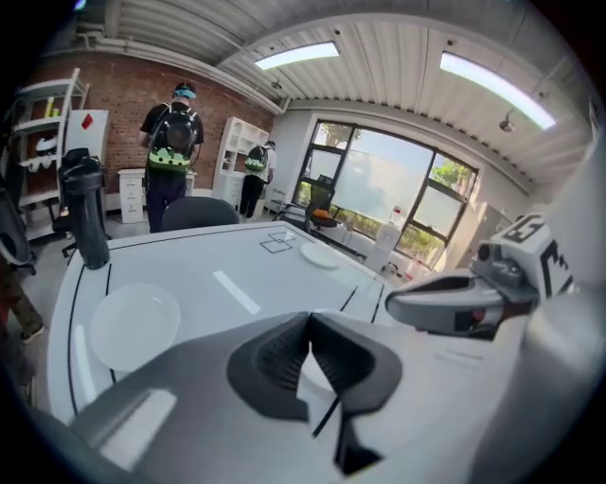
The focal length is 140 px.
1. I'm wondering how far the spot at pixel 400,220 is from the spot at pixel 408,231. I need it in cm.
75 cm
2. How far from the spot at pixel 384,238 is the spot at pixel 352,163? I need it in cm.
178 cm
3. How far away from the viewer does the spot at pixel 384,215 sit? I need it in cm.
270 cm
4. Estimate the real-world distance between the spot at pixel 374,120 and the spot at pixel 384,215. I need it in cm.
191 cm
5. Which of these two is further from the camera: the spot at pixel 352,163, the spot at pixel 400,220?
the spot at pixel 352,163
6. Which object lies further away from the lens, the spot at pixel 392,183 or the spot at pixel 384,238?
the spot at pixel 392,183
